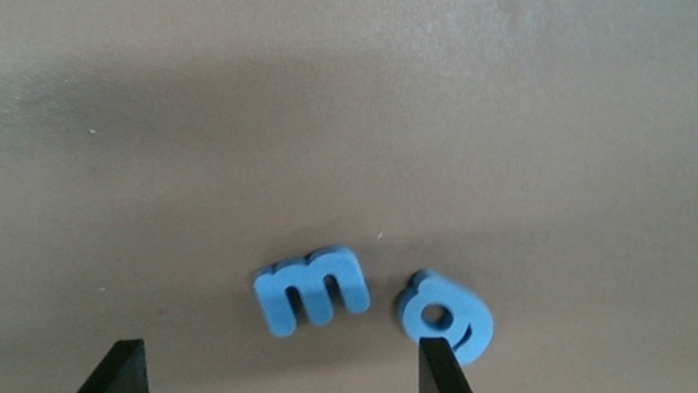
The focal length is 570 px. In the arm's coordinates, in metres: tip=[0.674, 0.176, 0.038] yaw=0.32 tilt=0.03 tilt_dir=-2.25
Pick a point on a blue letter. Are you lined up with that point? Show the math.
Blue letter: at (337, 262)
Going straight down, the gripper lands at: (290, 305)
Gap right in the picture ~ 0.017 m
Gap up in the picture ~ 0.016 m
Picture right, in the arm's axes = (cos(yaw), sin(yaw)) = (cos(0.32), sin(0.32)) = (0.949, 0.315)
Picture up, in the arm's axes = (-sin(yaw), cos(yaw)) = (-0.315, 0.949)
Move = gap right * picture right + gap up * picture up = 0.017 * (0.949, 0.315) + 0.016 * (-0.315, 0.949) = (0.011, 0.021) m
Target = tip + move = (0.674, 0.176) + (0.011, 0.021) = (0.685, 0.197) m
Distance to move = sqrt(0.011**2 + 0.021**2) = 0.024 m
Lined up (within 0.02 m)? 0.024 >= 0.02, so no
